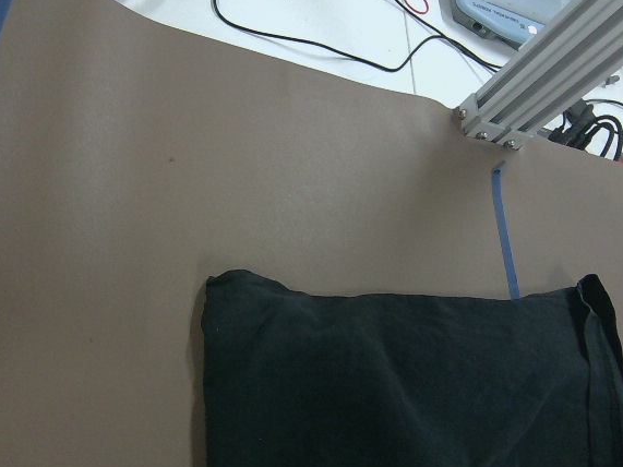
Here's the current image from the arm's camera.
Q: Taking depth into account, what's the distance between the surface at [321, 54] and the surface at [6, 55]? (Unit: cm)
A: ~35.5 centimetres.
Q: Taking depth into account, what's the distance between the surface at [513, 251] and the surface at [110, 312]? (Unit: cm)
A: ~32.2 centimetres.
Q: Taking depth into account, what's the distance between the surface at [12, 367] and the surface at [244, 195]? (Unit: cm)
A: ~16.8 centimetres.
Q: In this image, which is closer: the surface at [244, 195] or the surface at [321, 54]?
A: The surface at [244, 195].
